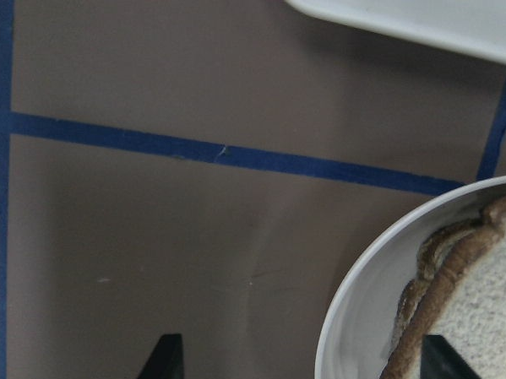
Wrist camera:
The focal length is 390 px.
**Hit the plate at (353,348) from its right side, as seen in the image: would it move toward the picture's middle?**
yes

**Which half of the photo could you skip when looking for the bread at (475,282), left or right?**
left

